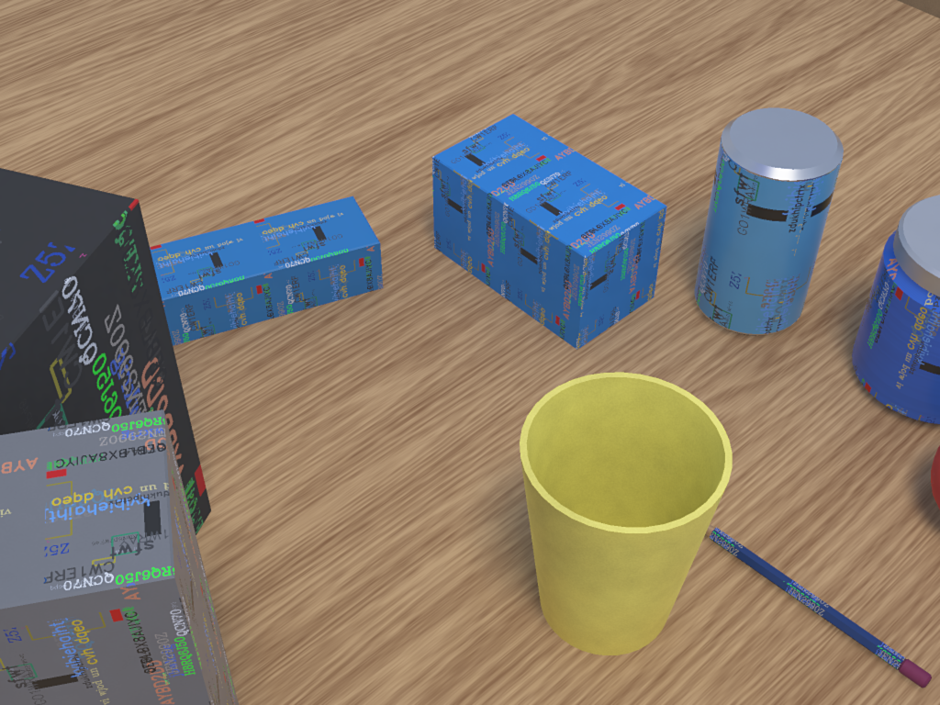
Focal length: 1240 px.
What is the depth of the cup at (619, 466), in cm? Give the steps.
Physical size ≈ 13.1 cm
Edge pixels: (549, 625), (658, 379)
Size in the image = sqrt((658 - 549)^2 + (625 - 379)^2) = 269 px
Depth = focal length * physical size / size in the image = 1240 * 13.1 / 269 = 60.4 cm
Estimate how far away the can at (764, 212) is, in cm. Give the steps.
Physical size ≈ 13.2 cm
Edge pixels: (735, 331), (791, 109)
Size in the image = sqrt((791 - 735)^2 + (331 - 109)^2) = 229 px
Depth = focal length * physical size / size in the image = 1240 * 13.2 / 229 = 71.5 cm
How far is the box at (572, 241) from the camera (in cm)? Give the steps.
Physical size ≈ 15.4 cm
Edge pixels: (444, 150), (651, 298)
Size in the image = sqrt((651 - 444)^2 + (298 - 150)^2) = 254 px
Depth = focal length * physical size / size in the image = 1240 * 15.4 / 254 = 75.2 cm
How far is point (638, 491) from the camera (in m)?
0.597
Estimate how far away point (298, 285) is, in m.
0.739
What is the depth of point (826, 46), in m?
0.973
